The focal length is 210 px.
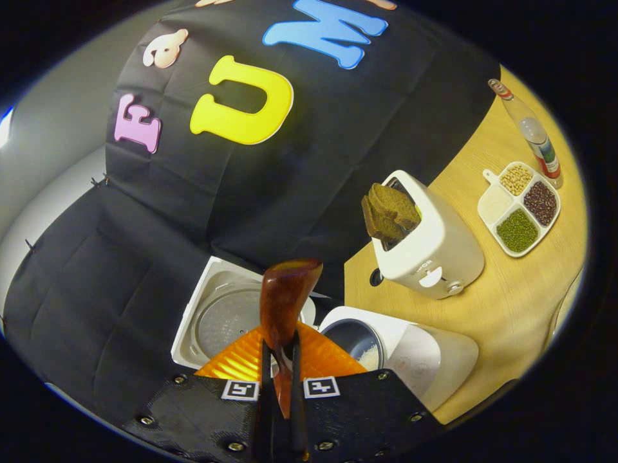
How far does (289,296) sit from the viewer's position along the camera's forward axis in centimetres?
9.0

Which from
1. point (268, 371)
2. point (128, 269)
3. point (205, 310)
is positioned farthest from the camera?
point (128, 269)

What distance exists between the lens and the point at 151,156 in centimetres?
57.2

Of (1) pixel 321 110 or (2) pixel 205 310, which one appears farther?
(1) pixel 321 110

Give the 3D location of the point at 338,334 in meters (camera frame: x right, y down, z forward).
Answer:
(0.059, 0.201, 0.318)

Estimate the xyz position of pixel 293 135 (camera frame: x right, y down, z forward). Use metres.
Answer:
(-0.035, -0.320, 0.545)

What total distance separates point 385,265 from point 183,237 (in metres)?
0.80

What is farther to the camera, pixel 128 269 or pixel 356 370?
pixel 128 269

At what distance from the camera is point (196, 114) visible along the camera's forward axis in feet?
1.60

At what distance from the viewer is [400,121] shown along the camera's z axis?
0.46 m

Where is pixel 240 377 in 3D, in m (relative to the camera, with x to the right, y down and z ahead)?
(-0.027, 0.075, 0.066)

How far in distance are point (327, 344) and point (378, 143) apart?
588 mm

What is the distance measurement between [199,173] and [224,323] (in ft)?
1.93

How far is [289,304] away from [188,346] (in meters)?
0.26

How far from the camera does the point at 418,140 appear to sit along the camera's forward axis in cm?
48.8

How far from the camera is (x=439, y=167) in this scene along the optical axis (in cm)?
52.6

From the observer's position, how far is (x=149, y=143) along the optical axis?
1.784 feet

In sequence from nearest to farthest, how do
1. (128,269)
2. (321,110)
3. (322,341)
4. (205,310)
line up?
1. (322,341)
2. (205,310)
3. (321,110)
4. (128,269)

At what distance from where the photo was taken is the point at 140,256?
63.0 centimetres

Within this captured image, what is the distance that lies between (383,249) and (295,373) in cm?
28.5

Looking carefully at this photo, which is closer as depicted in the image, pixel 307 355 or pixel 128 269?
pixel 307 355

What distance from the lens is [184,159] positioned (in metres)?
0.59
